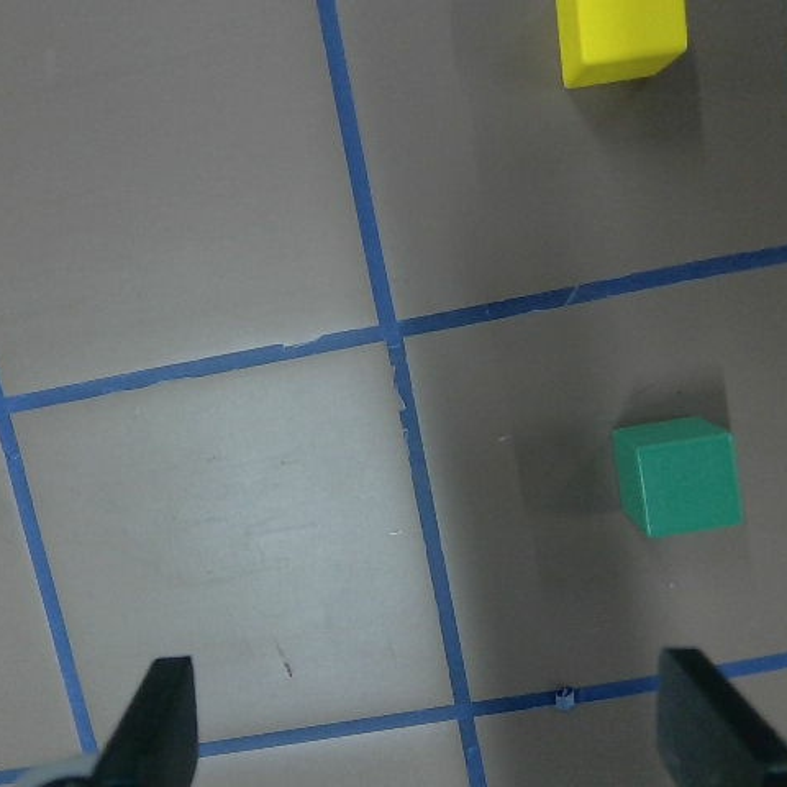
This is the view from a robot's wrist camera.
**What planar nudge makes the fingers point straight at the yellow block at (614, 40)?**
Right by 104 millimeters, then up by 201 millimeters

**Compute the distance between the fingertips and the green block at (676, 466).**
273 millimeters

**Distance of the yellow block at (614, 40) from the lens?**
356 millimeters

